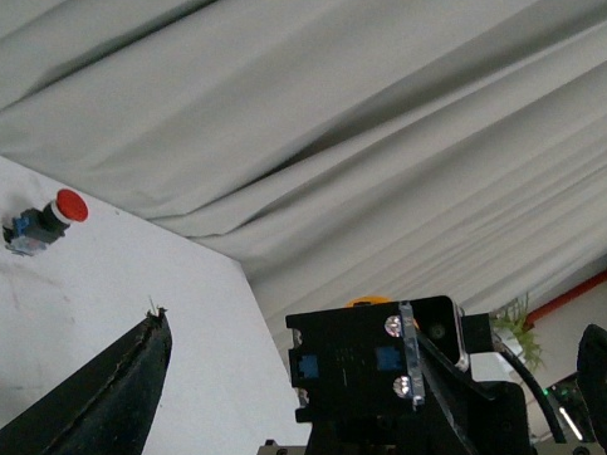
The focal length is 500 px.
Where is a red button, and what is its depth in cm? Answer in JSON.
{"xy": [72, 204], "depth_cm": 50.2}
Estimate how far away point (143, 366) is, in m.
0.09
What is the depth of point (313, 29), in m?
0.56
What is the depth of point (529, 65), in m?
0.78
